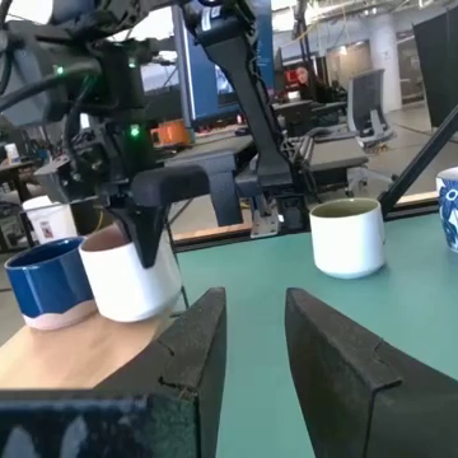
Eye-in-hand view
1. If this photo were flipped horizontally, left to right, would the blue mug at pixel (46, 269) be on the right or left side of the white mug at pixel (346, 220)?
right
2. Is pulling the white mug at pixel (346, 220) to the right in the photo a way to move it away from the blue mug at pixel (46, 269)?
yes
